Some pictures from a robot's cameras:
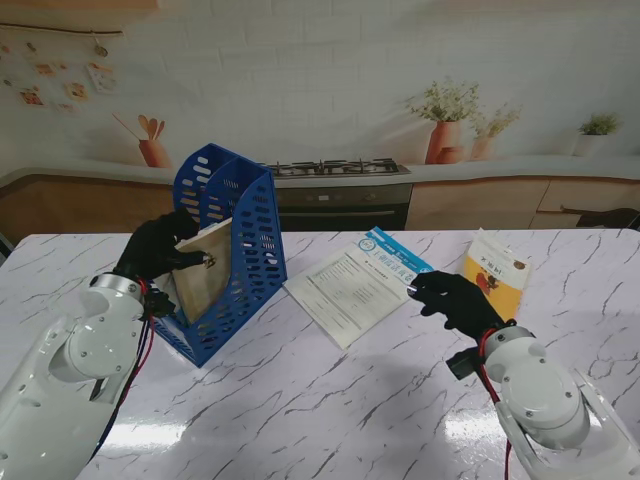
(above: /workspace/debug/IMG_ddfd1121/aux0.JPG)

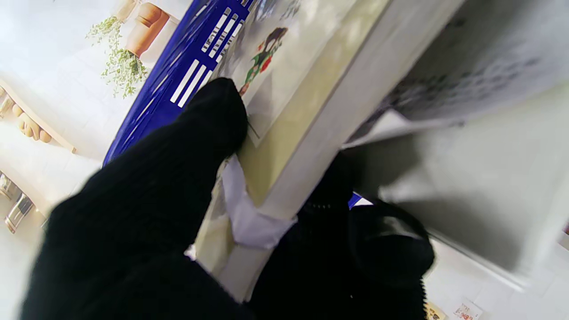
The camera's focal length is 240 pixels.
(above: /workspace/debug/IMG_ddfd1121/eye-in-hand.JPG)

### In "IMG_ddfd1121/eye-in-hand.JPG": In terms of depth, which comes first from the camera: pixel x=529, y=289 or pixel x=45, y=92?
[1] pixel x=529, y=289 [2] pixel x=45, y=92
1

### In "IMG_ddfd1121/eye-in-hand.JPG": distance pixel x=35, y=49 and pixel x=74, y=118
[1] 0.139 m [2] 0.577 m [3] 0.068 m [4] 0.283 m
4

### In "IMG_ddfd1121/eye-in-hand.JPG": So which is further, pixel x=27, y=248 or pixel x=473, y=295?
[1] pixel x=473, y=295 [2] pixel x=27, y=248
2

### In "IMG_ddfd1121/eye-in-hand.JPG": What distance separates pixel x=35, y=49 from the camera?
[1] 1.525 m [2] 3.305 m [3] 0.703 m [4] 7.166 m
3

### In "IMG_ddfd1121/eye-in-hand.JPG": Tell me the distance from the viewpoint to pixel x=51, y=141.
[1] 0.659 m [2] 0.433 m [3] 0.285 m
1

